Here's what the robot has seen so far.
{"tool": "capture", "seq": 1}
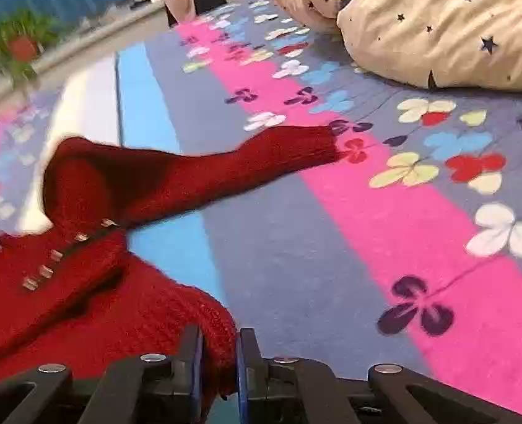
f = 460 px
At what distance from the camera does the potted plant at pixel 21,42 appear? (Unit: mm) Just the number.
1932

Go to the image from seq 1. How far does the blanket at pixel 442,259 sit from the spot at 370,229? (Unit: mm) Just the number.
82

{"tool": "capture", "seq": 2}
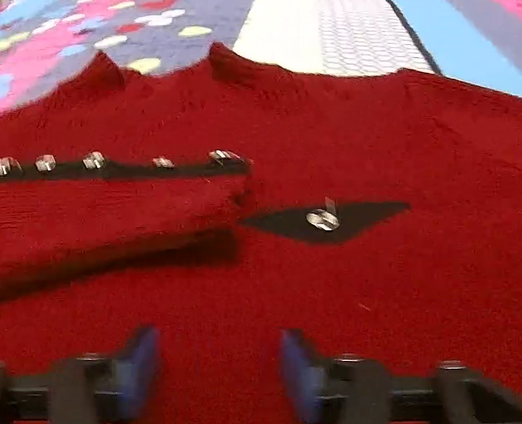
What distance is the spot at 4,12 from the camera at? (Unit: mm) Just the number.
757

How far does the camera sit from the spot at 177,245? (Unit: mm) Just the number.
194

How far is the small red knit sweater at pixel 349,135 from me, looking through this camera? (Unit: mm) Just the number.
278

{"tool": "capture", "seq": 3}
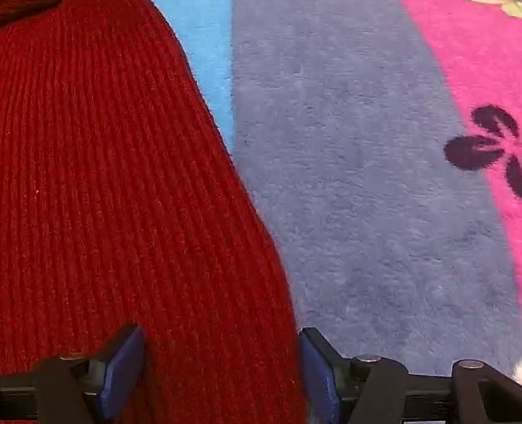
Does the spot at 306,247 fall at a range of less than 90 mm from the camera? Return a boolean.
False

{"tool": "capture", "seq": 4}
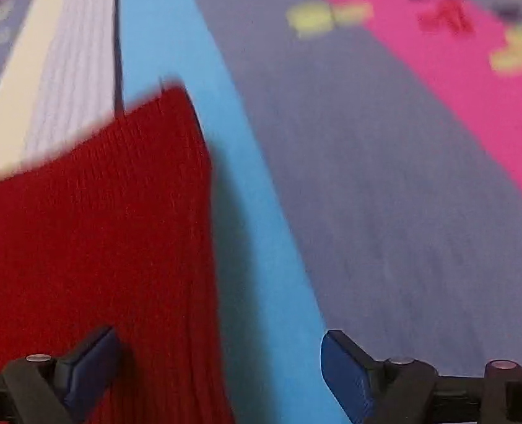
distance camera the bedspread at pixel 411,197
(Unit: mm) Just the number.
239

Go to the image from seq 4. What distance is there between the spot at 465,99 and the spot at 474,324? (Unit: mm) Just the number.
157

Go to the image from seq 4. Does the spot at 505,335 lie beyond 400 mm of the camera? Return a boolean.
False

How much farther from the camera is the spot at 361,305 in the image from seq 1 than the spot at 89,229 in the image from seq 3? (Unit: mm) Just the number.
193

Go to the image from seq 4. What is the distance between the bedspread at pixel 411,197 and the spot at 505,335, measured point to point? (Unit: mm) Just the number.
90

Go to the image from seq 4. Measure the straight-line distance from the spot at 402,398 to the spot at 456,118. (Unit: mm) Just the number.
229

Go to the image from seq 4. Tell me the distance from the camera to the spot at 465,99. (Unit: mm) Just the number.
276

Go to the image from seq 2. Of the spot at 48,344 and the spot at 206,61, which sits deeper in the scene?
spot at 206,61

